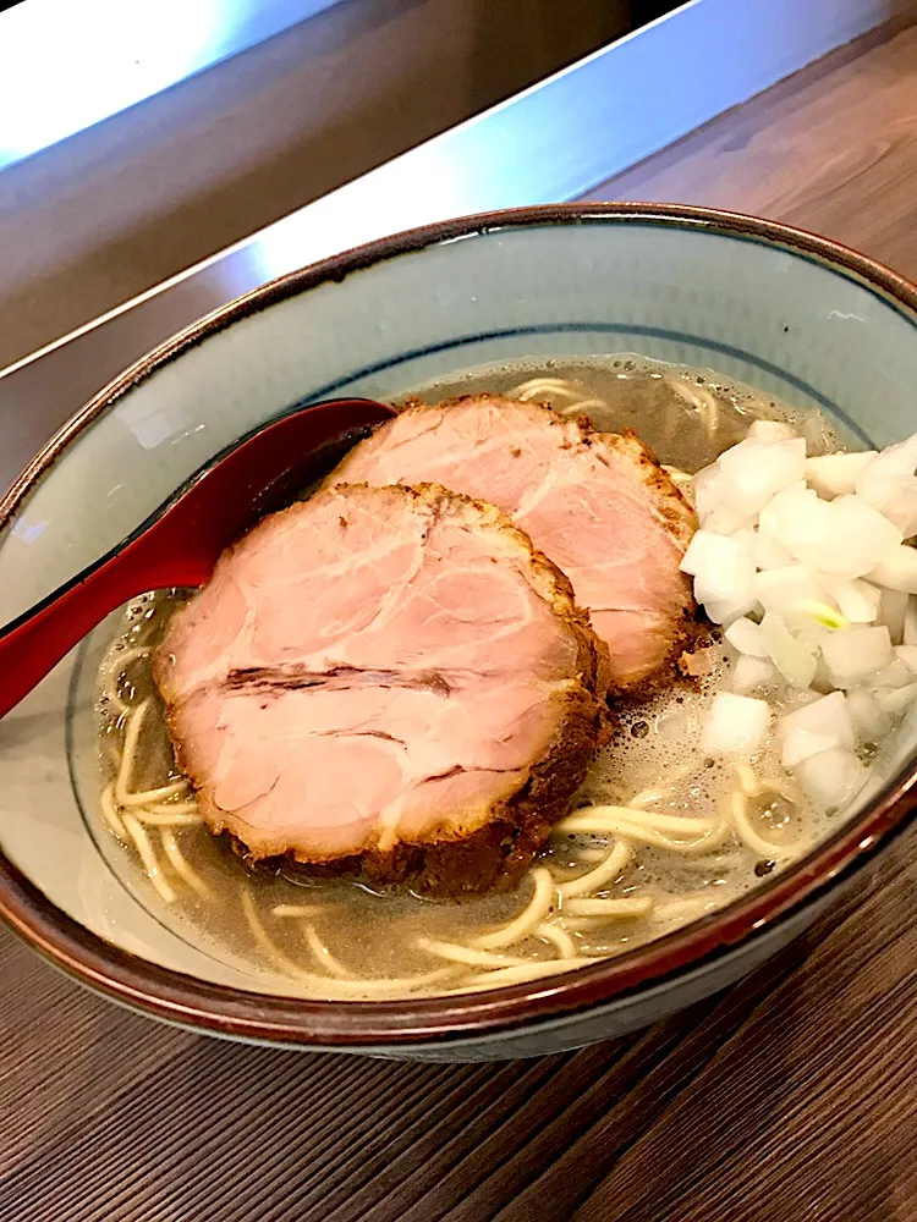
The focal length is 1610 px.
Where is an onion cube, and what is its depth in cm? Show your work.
Pixel: (763, 469)
Edge pixels: (730, 482), (805, 452)
Span in pixels = sqrt((805 - 730)^2 + (482 - 452)^2) = 81 px
Actual span: about 1.5 cm
Distance = focal length * actual span / span in pixels = 1610 * 1.5 / 81 = 29.8 cm
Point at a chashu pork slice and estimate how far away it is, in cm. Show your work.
Pixel: (385, 691)
Edge pixels: (158, 650), (602, 724)
Span in pixels = sqrt((602 - 158)^2 + (724 - 650)^2) = 450 px
Actual span: about 8.0 cm
Distance = focal length * actual span / span in pixels = 1610 * 8.0 / 450 = 28.6 cm
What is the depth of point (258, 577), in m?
0.311
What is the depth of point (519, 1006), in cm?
21.8
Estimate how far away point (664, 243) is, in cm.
31.4
